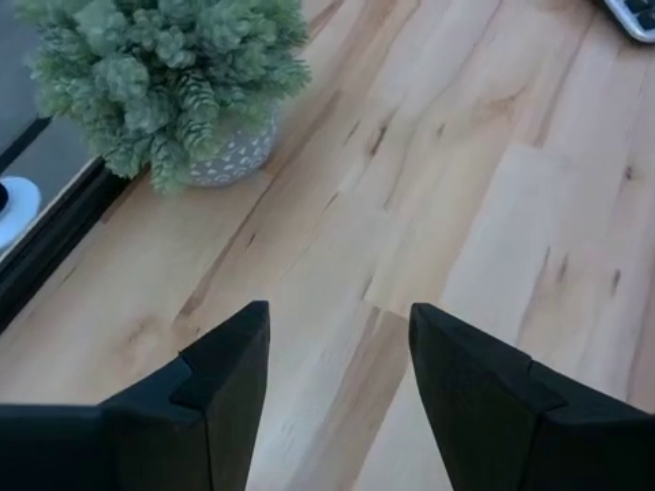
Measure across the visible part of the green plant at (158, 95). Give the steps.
Real span ≈ 13.2 cm
Edge pixels: (40, 95), (289, 95)
Span in the image = 289 - 40 = 249 px
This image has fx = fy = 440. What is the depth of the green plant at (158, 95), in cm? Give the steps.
Depth = focal length · real span / span in the image = 440 · 13.2 / 249 = 23.3 cm
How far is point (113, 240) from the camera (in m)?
0.300
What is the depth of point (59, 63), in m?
0.229
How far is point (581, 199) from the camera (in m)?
0.270
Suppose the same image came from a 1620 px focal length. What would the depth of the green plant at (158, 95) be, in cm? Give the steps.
Depth = focal length · real span / span in the image = 1620 · 13.2 / 249 = 85.9 cm
